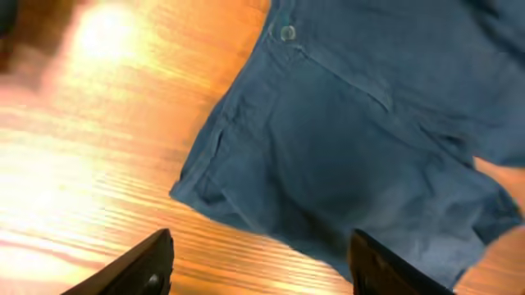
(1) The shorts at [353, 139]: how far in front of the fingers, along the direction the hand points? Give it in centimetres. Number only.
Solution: 23.7
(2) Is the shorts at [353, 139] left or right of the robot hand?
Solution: right
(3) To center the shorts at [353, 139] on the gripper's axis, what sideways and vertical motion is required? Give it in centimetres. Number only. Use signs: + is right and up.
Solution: 11.3, -6.6
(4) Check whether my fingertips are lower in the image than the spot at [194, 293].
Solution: no
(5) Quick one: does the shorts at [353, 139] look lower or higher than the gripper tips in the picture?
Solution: higher
